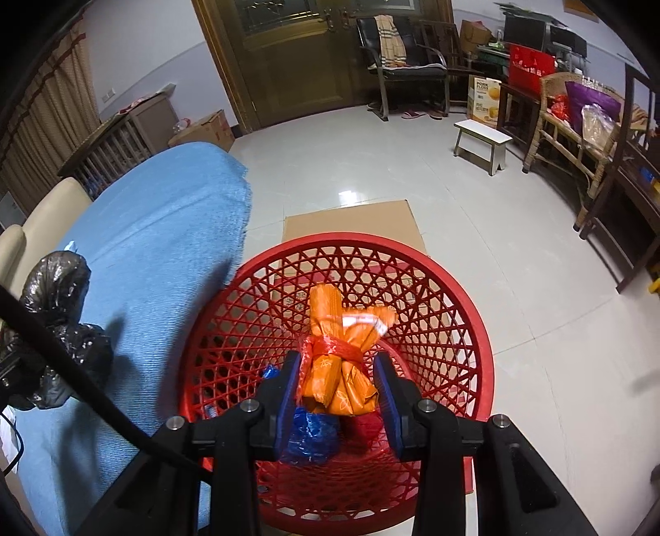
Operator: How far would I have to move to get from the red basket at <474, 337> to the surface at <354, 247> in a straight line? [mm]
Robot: ~128 mm.
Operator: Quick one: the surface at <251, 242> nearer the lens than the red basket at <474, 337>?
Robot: No.
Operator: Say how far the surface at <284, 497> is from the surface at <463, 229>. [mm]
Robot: ~1060 mm.
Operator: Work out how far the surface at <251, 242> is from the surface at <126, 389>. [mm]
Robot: ~1077 mm.
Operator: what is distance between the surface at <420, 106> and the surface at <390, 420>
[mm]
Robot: ~2552 mm.
